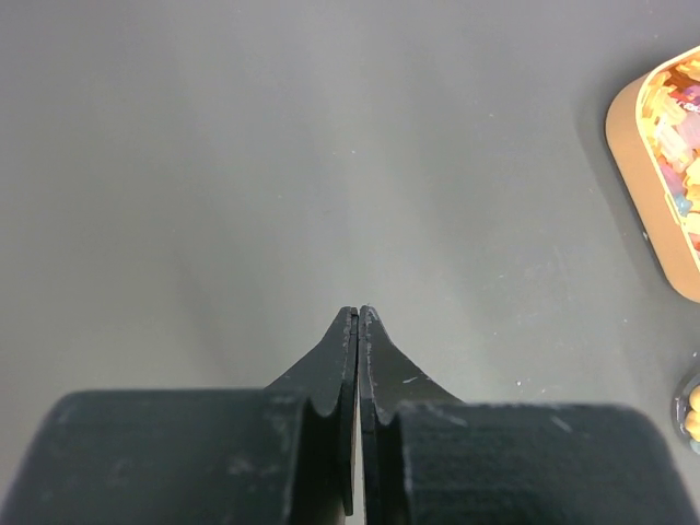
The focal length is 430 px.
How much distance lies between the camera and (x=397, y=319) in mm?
332

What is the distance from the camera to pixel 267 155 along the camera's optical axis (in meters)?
0.32

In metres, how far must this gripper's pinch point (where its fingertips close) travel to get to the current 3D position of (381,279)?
0.18

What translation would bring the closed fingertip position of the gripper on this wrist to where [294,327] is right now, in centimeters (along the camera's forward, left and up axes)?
(17.9, 4.8, -3.0)

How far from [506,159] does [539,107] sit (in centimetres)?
4.8

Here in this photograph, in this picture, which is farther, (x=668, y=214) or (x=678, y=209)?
(x=678, y=209)

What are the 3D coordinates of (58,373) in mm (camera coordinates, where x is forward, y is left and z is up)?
(322, 226, -84)

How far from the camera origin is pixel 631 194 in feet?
1.07

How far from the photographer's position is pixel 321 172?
325 millimetres

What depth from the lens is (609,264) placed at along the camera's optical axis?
33.9 centimetres

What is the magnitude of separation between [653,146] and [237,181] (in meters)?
0.31

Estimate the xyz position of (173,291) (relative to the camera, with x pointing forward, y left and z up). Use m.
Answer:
(0.324, 0.139, -0.021)

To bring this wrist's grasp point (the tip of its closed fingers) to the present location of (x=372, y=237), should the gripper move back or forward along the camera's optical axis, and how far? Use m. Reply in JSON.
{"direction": "forward", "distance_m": 0.180}

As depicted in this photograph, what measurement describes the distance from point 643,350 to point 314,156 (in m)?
0.31

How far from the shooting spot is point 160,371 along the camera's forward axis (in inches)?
12.80

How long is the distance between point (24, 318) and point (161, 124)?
18.0 centimetres

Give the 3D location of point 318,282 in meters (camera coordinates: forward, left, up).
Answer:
(0.328, 0.028, -0.015)

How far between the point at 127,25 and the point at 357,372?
0.35m

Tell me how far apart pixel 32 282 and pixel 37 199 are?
0.06 meters

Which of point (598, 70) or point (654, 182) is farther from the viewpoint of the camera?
point (598, 70)

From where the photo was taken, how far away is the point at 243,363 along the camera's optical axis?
0.33m

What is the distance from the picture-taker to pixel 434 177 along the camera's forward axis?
0.33 metres

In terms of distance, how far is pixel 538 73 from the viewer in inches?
12.98

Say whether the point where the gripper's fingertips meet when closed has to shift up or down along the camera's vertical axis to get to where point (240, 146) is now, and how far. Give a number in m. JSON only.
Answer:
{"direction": "up", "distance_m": 0.108}
